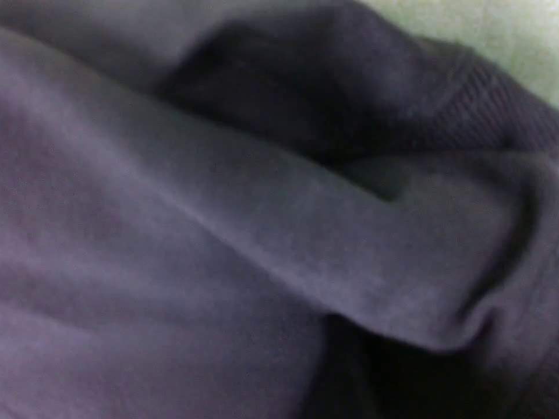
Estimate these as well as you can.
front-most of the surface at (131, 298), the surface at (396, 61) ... The surface at (396, 61).
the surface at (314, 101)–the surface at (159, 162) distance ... 30 mm.
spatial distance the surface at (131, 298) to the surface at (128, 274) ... 6 mm.
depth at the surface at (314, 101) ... 95 mm.
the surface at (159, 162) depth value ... 94 mm.
